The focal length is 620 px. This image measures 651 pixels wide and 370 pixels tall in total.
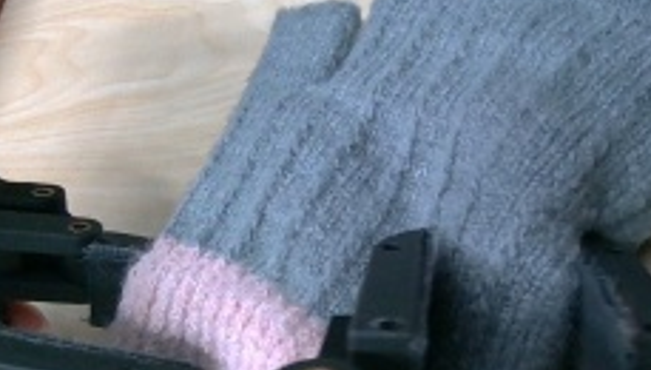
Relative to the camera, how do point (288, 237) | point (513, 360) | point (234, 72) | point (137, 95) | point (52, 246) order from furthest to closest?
point (137, 95)
point (234, 72)
point (52, 246)
point (288, 237)
point (513, 360)

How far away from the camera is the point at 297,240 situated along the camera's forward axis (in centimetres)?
10.8

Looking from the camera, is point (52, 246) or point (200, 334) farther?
point (52, 246)

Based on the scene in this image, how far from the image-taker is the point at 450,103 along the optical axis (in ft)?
0.337

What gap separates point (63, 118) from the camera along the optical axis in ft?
0.950

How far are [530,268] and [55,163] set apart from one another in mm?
244

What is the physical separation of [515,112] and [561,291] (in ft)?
0.094

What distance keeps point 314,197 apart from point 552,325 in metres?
0.047

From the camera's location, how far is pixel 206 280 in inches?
4.67

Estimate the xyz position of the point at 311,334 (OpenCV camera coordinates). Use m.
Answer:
(-0.002, 0.024, 0.099)

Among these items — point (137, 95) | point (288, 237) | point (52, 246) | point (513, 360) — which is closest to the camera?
point (513, 360)

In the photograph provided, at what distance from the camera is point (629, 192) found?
80 mm

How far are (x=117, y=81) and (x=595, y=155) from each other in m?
0.219

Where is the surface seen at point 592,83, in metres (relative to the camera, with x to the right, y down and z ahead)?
(0.039, -0.015, 0.087)

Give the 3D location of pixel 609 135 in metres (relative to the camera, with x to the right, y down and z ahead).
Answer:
(0.040, -0.007, 0.082)

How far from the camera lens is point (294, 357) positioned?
0.323 ft

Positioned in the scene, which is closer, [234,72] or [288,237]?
[288,237]

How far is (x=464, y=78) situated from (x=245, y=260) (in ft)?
0.164

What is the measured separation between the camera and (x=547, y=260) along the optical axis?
0.080m

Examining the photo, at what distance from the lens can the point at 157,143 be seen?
0.744 ft

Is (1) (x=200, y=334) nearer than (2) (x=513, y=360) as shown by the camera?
No

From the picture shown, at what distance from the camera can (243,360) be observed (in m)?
0.105
